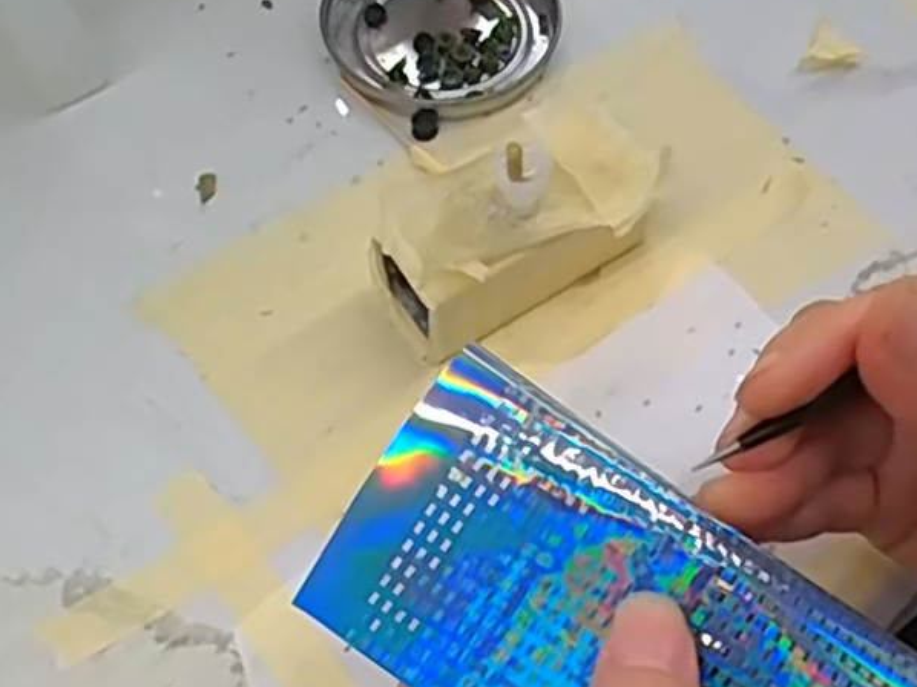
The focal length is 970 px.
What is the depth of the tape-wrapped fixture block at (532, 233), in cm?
27.8
